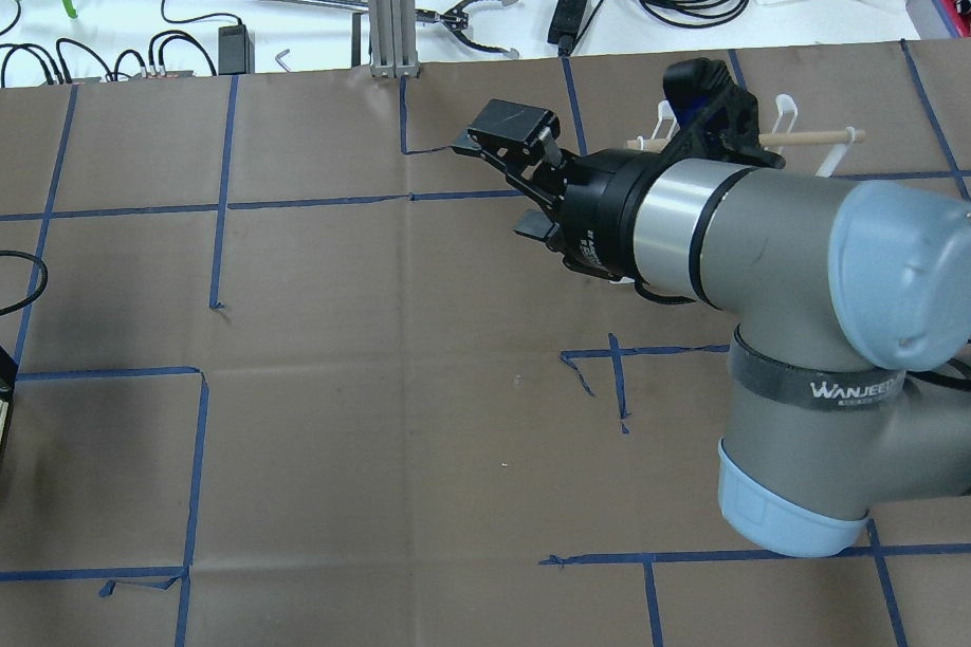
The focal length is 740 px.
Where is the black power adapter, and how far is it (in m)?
(236, 43), 1.216 m
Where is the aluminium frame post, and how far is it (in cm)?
(394, 54), 102.9 cm
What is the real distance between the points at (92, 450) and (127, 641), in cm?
22.2
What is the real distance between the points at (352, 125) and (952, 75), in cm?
83.9
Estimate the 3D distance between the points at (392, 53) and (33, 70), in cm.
63.1
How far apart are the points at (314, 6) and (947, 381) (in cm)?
112.7
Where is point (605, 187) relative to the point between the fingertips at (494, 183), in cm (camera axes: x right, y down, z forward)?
4.5, 3.8, -13.8
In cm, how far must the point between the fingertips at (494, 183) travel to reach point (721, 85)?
18.1
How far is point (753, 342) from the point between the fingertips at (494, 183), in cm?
26.0
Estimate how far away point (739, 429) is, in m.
0.39
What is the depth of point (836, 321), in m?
0.33
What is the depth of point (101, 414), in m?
0.88
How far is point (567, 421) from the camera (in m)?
0.84
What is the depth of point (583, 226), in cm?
44.2
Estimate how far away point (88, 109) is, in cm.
108.5
